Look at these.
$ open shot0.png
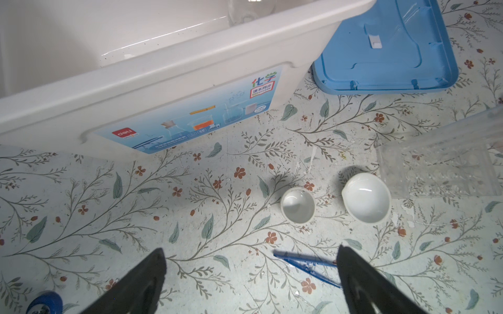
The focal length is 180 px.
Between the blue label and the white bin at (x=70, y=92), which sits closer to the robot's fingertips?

The white bin

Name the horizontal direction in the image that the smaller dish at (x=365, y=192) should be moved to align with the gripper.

Left

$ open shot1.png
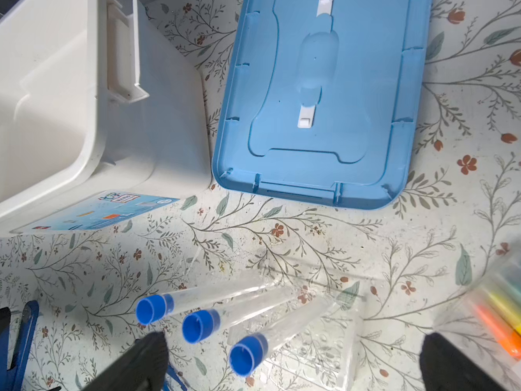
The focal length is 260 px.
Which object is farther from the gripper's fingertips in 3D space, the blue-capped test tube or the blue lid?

The blue lid

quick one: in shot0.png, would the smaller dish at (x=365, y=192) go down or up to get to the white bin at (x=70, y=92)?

Up

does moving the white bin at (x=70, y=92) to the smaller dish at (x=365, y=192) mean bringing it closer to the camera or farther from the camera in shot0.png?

Farther

